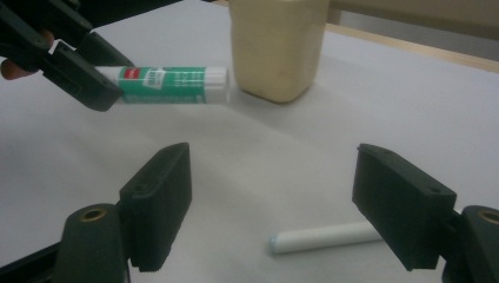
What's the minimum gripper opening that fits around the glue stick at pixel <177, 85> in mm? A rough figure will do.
23 millimeters

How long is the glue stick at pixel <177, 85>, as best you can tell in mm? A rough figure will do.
71 millimeters

